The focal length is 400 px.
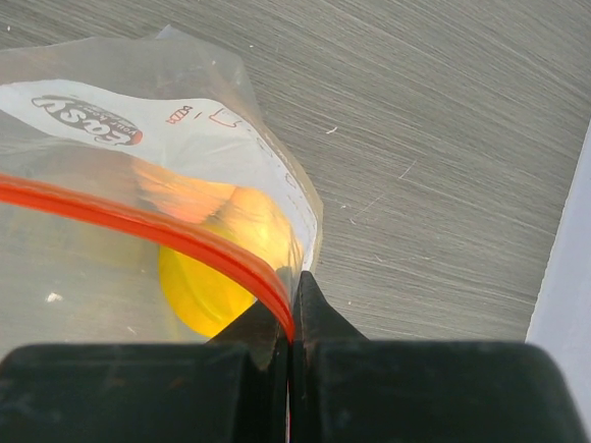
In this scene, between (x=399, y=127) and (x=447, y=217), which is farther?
(x=447, y=217)

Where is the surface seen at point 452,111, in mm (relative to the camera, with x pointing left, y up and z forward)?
(-167, 117, 423)

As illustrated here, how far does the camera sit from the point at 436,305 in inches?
17.31

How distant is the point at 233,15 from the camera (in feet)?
1.107

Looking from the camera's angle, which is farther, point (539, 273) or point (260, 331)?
point (539, 273)

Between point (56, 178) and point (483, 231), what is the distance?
425 mm

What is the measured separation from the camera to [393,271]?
415 millimetres

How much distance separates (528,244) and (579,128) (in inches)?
6.31

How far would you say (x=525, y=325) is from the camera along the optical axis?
49.1 cm

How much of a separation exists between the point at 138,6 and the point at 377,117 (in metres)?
0.228

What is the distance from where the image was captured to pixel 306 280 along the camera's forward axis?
0.130m

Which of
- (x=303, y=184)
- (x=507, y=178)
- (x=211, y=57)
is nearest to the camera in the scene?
(x=211, y=57)

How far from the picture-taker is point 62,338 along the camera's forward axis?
0.314m

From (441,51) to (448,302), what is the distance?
0.884 feet

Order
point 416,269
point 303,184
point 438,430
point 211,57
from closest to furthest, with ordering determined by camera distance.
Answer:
point 438,430, point 211,57, point 303,184, point 416,269

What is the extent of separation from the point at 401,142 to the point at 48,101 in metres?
0.310

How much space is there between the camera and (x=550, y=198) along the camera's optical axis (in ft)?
1.595

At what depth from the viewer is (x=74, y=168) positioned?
303 millimetres

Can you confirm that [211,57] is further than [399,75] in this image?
No

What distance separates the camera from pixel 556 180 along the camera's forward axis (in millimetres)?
487

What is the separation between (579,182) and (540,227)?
0.274 ft

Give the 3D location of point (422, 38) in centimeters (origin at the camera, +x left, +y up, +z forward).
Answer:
(-12.8, 18.4, 40.2)

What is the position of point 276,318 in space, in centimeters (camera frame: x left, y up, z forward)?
(0.5, -2.3, 9.7)
